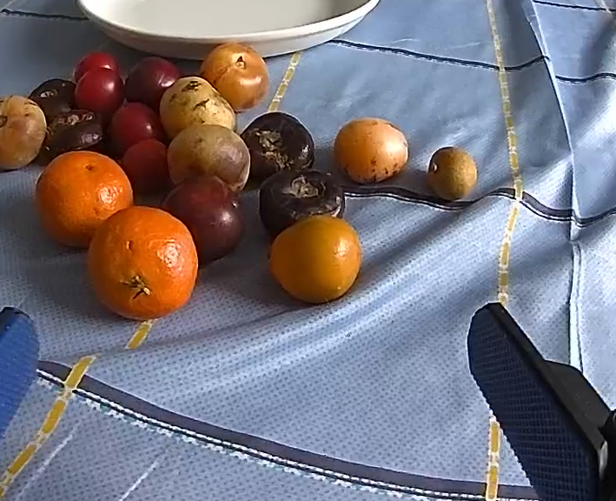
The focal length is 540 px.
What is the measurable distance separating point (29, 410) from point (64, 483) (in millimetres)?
31

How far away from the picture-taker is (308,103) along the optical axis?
34.5 cm

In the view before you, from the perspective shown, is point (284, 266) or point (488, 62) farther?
point (488, 62)

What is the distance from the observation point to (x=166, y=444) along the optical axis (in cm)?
17.8

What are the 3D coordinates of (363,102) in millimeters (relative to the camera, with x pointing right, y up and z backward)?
(38, 98, -348)

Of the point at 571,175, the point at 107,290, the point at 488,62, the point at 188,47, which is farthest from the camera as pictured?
the point at 488,62

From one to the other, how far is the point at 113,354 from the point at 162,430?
36 millimetres

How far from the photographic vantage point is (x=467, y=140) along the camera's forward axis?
12.88 inches

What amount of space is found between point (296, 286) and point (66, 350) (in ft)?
0.327

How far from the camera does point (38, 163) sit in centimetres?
28.8

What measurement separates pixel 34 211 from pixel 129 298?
10.5cm

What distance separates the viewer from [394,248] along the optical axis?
0.263m

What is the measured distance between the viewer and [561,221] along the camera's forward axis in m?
0.278

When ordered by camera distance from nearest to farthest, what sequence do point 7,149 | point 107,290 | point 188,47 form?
point 107,290 < point 7,149 < point 188,47

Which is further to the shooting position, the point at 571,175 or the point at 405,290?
the point at 571,175

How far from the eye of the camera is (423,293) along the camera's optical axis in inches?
9.52

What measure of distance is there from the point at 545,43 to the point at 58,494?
0.452 m

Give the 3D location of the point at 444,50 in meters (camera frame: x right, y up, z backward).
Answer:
(0.115, 0.159, -0.406)

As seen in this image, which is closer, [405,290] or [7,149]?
[405,290]

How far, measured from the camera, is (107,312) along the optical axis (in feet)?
0.724

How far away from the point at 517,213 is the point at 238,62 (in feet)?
0.614

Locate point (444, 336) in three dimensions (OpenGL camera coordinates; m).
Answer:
(0.060, -0.039, -0.229)

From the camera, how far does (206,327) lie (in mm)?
223
